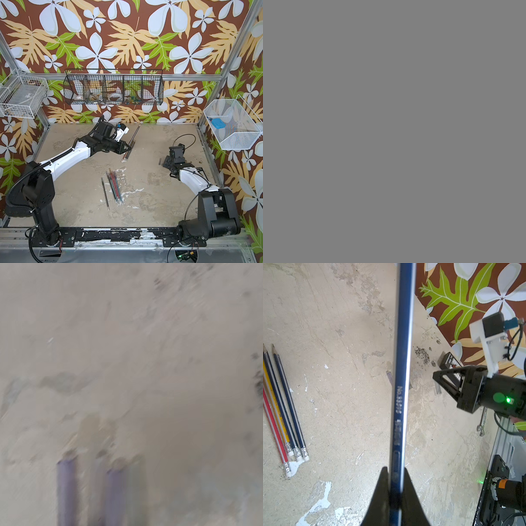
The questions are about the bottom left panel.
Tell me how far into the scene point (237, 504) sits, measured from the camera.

0.157 meters

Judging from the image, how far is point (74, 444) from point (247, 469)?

0.108 meters

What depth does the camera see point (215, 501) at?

0.159 meters

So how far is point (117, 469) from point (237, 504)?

0.073 meters

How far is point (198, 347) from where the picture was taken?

0.190 meters

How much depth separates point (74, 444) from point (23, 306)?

0.043 meters

